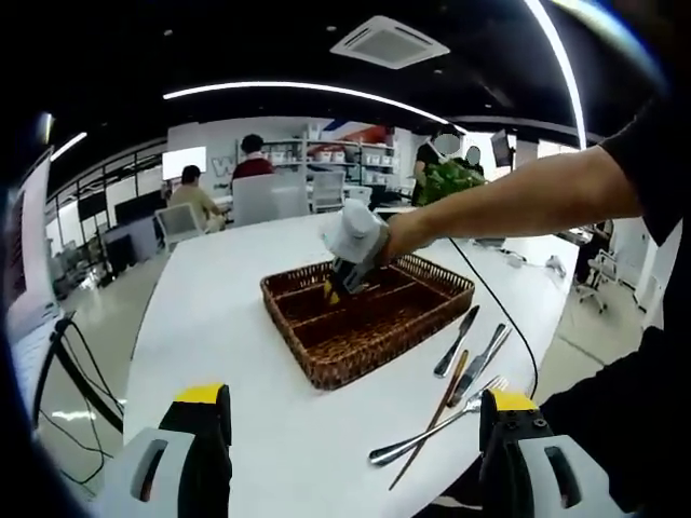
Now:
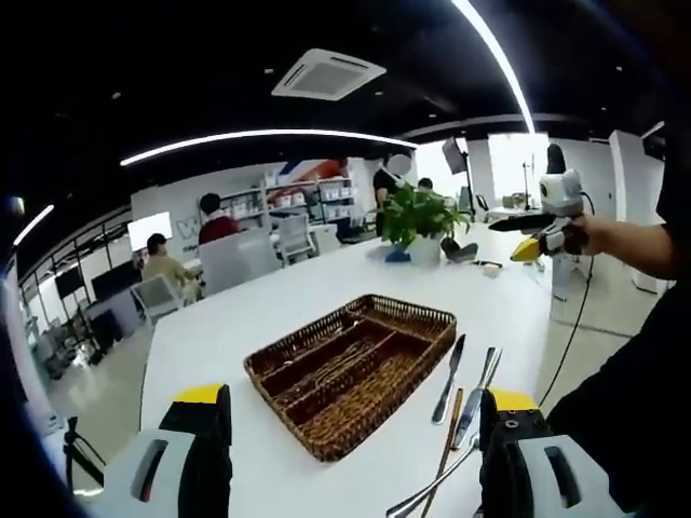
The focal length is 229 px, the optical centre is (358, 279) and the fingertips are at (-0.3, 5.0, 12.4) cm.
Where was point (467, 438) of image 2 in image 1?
[464, 398]
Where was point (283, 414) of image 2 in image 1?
[290, 331]
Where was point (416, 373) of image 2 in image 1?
[427, 324]
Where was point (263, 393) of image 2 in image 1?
[275, 310]
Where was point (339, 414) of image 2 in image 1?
[344, 345]
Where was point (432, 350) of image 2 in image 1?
[447, 306]
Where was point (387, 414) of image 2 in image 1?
[391, 356]
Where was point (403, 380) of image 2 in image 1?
[414, 324]
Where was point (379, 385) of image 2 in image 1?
[389, 328]
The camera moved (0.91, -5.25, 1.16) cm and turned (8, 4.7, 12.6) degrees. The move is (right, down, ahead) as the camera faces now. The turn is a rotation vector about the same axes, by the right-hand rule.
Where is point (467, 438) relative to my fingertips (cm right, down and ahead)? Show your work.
Match in image 1: (464, 398)
Lens distortion: too large to triangulate
Estimated depth ≈ 21.7 cm
Right of the camera ≈ 14.0 cm
Down from the camera ≈ 20.5 cm
From the fingertips = (right, down, depth) - fingertips = (14.0, 20.5, 21.7) - (-0.3, 5.0, 12.4) = (14.3, 15.5, 9.3) cm
Between the fingers? no
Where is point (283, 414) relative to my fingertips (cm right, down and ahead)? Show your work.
Match in image 1: (290, 331)
Lens distortion: too large to triangulate
Estimated depth ≈ 25.3 cm
Right of the camera ≈ -9.9 cm
Down from the camera ≈ 17.9 cm
From the fingertips = (right, down, depth) - fingertips = (-9.9, 17.9, 25.3) - (-0.3, 5.0, 12.4) = (-9.6, 12.9, 12.9) cm
Between the fingers? no
